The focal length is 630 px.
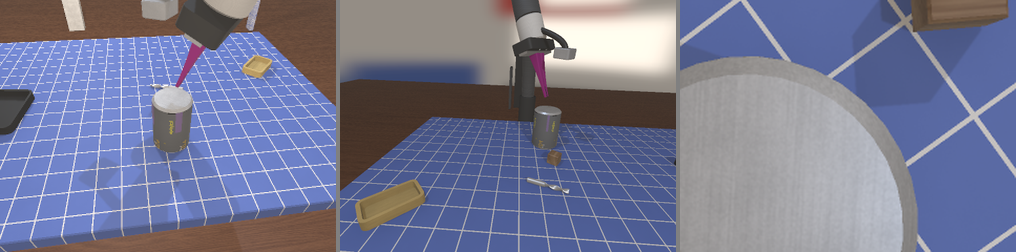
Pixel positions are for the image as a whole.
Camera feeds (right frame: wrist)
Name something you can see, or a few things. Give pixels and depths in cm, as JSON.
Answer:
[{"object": "can", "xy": [750, 214], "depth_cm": 13.1}]

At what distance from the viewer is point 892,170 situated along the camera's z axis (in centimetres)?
13.4

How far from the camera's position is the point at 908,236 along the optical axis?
13.7 centimetres

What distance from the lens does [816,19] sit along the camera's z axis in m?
0.241

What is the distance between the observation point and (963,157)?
249 millimetres

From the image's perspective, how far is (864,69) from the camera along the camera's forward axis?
0.798ft
